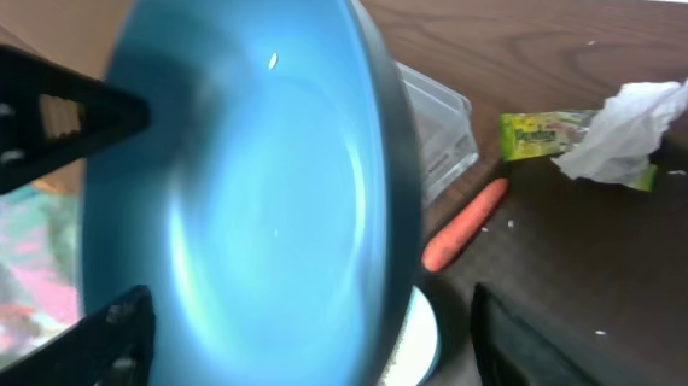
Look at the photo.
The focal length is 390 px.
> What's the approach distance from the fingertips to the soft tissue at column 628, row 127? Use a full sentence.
Projected onto the approach axis, the distance from the fingertips to the soft tissue at column 628, row 127 comes to 27.3 centimetres.
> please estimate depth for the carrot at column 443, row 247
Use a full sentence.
Along the camera's viewing axis, the carrot at column 443, row 247 is 42.8 centimetres out.
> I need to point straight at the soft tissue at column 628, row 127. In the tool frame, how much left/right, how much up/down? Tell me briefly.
Shift 28.7 centimetres right and 3.9 centimetres down.
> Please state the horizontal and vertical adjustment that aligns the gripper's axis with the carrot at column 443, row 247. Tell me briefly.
You'd move 13.9 centimetres right and 18.1 centimetres down.
